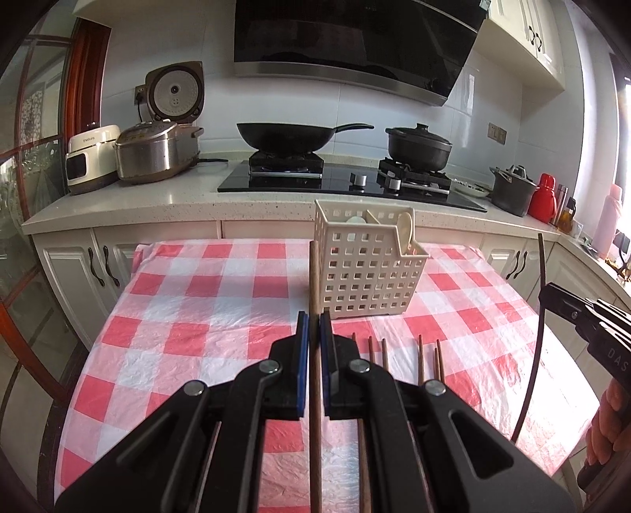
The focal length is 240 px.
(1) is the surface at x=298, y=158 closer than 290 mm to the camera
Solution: Nope.
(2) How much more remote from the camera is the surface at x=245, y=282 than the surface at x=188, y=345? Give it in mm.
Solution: 127 mm.
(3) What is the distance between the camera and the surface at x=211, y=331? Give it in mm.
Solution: 293 mm.
